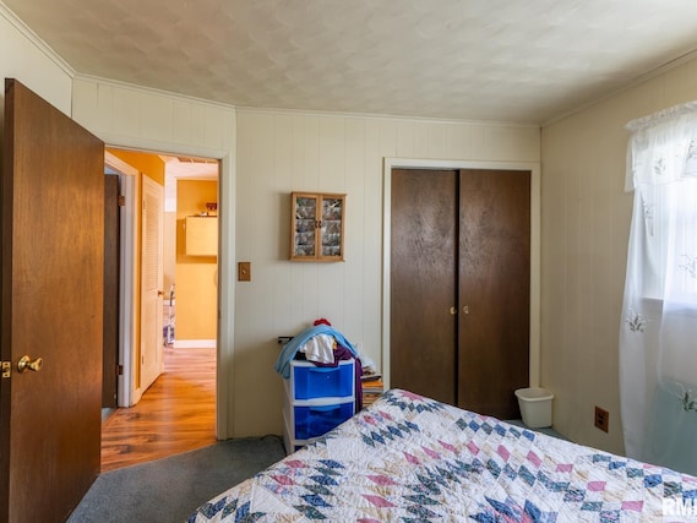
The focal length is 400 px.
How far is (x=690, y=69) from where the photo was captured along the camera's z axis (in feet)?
6.66

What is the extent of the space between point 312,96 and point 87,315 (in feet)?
6.02

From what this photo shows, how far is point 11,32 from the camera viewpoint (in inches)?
67.6

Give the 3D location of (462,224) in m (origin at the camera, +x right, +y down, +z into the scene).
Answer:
(0.86, -0.28, 3.04)

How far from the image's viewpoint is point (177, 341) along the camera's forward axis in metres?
5.45

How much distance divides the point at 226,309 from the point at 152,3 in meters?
1.76

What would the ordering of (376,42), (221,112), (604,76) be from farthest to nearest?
(221,112) → (604,76) → (376,42)

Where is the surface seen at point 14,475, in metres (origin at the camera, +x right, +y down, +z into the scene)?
(-1.28, 0.82, 1.50)

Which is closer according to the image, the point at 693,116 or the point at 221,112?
the point at 693,116

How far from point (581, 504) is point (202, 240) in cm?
497

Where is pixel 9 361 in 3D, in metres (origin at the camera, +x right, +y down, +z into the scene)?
(-1.27, 0.37, 1.47)

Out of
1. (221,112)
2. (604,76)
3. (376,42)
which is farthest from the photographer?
(221,112)

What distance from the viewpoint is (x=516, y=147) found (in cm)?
309

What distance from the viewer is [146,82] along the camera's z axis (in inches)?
92.2

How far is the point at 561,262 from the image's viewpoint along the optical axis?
291 centimetres

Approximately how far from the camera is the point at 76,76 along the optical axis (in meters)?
2.23

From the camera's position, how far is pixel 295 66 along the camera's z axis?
2.15 metres

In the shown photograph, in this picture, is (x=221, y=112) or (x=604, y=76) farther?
(x=221, y=112)

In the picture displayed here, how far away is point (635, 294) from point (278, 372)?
84.1 inches

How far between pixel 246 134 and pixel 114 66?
2.79 feet

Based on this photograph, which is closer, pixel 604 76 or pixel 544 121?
pixel 604 76

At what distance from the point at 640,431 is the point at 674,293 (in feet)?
2.56

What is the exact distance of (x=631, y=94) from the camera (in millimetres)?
2355
